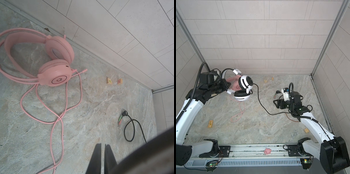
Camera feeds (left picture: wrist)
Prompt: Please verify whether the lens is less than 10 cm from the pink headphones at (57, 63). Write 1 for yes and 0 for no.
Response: 0

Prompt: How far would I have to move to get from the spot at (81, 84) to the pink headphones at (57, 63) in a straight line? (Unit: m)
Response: 0.157 m

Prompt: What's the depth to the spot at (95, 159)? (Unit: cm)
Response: 7.2 cm

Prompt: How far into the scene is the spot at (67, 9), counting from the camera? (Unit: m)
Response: 0.408 m

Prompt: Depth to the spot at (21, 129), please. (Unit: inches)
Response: 12.3 in

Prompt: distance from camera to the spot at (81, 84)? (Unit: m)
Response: 0.450 m

